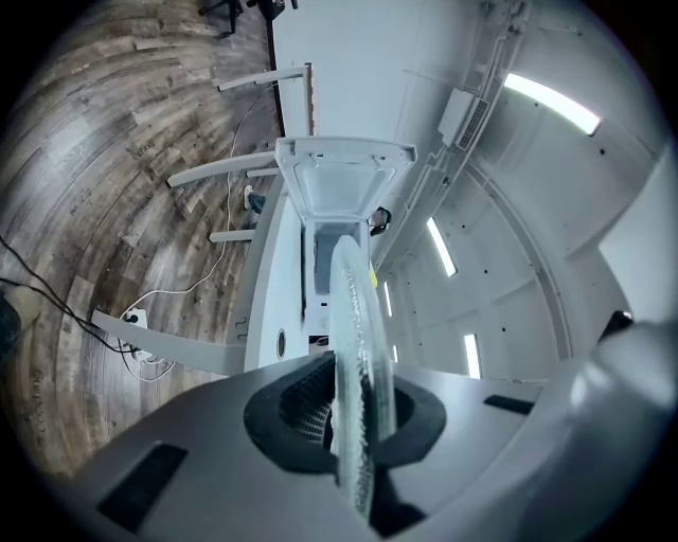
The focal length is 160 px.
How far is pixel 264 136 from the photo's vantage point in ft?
5.118

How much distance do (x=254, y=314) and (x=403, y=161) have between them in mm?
353

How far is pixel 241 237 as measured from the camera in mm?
937

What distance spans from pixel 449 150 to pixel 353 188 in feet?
10.640

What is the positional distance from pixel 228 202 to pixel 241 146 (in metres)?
0.612

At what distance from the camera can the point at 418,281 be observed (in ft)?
14.442

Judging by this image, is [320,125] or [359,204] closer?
[359,204]

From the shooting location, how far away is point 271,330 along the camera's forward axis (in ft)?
0.847

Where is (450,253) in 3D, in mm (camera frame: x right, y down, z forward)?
(1933, -311, 2435)

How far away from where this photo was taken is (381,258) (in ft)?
17.183

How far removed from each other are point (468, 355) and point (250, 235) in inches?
118.12

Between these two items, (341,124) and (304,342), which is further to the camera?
(341,124)

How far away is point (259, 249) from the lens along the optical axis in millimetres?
308

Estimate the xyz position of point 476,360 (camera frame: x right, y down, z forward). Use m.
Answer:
(1.921, 1.252, 1.658)

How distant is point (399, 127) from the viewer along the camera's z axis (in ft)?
7.361

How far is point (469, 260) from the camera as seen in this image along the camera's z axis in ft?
8.505

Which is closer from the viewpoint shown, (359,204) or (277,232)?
(277,232)

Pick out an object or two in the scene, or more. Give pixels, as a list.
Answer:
- plate (355,360)
